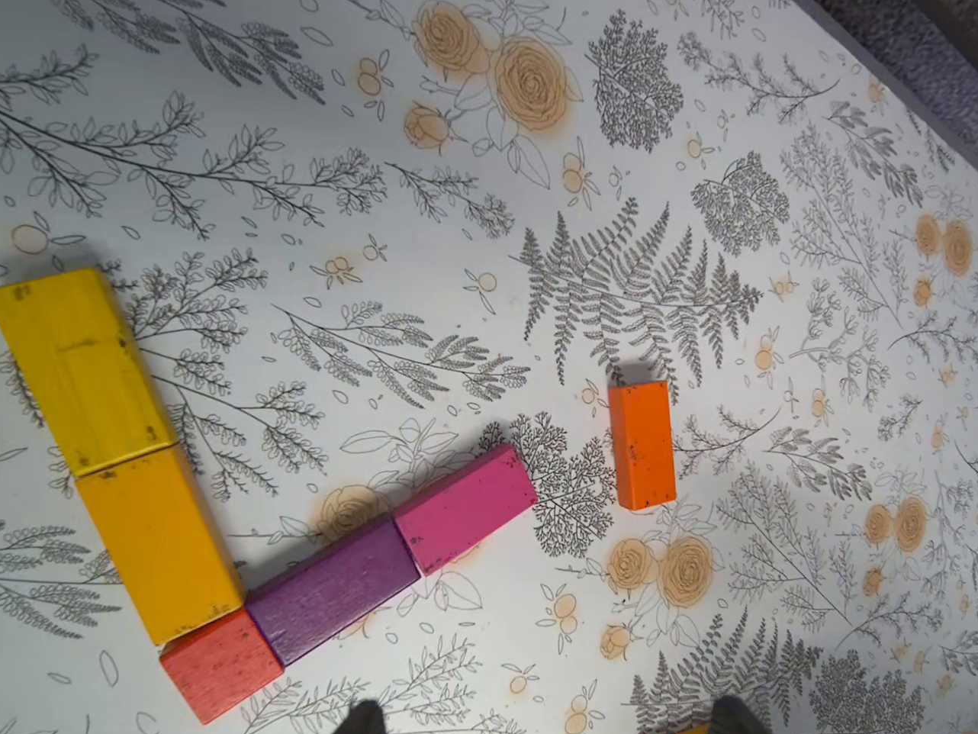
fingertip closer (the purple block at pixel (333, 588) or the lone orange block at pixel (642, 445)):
the purple block
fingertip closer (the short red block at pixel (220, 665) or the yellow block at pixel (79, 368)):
the short red block
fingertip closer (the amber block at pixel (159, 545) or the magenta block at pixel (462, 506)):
the magenta block
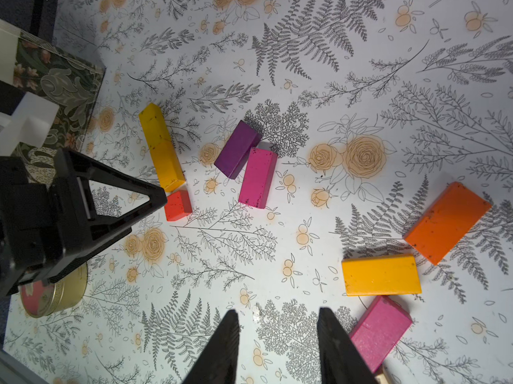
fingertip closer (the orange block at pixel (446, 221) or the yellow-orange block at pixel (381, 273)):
the yellow-orange block
